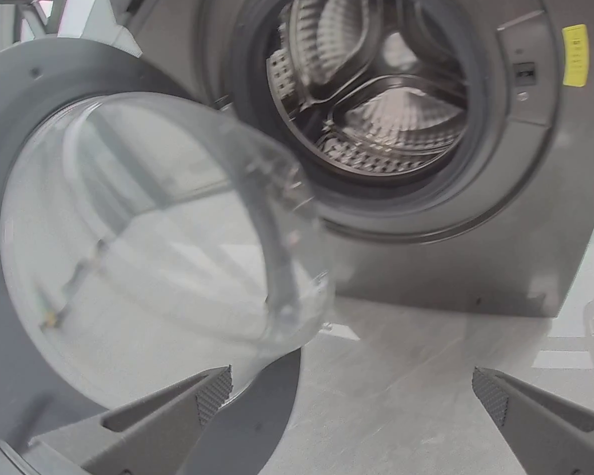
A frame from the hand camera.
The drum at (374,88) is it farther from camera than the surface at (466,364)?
Yes
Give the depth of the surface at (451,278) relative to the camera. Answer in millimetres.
389 millimetres from the camera.
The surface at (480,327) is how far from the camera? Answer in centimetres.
The surface at (480,327) sits about 42.7 centimetres away.
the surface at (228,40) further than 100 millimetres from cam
Yes
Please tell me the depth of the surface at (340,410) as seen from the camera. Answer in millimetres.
About 473 millimetres.
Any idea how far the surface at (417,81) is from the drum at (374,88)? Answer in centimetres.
I get 9.4 centimetres.
